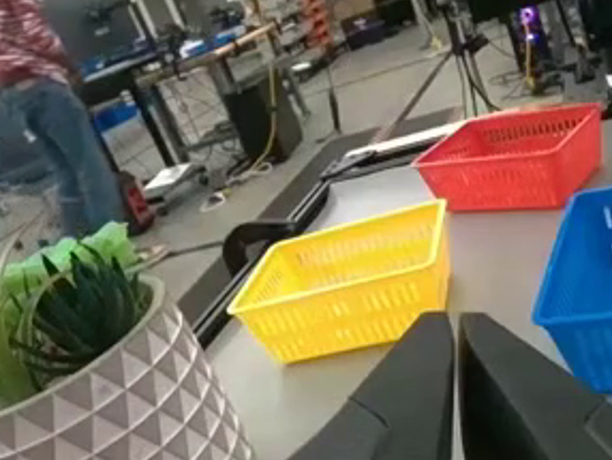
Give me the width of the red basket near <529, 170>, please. 16.9 centimetres
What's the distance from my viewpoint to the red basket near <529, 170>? 60.4 centimetres
